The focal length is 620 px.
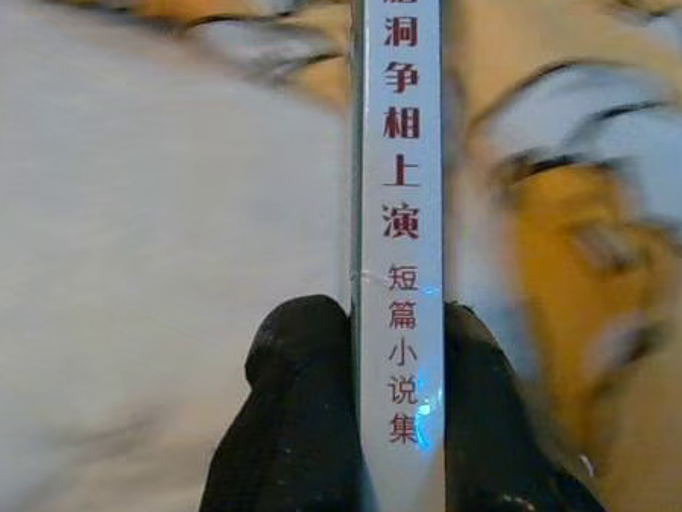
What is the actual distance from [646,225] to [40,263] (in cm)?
35.7

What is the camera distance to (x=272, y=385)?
76mm

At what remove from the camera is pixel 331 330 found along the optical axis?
85mm

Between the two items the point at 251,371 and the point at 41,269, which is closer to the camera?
the point at 251,371

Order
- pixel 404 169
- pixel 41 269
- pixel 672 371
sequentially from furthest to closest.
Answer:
1. pixel 41 269
2. pixel 672 371
3. pixel 404 169

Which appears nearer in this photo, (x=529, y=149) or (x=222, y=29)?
(x=529, y=149)

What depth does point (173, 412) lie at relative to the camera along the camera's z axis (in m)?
0.326

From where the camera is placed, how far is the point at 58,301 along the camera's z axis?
0.370 meters

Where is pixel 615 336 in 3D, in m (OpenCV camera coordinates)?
(0.138, 0.041, 0.313)

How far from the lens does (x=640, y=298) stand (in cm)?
31.5

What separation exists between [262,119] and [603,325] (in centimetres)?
28.9

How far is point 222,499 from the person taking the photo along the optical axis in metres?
0.063

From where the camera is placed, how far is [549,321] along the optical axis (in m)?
0.320

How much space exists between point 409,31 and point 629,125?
32.6 centimetres

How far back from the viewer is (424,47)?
0.083 metres

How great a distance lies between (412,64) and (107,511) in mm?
306

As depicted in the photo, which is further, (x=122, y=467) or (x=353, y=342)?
(x=122, y=467)

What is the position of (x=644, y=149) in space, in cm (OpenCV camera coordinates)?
(17.0, -5.9, 35.4)

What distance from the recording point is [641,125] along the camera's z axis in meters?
0.368

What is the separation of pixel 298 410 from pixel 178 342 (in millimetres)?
292

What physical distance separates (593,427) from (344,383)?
0.281 meters

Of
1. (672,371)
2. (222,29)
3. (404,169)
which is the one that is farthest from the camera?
(222,29)

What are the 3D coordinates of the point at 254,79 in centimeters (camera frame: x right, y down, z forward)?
(-6.8, -13.7, 49.3)
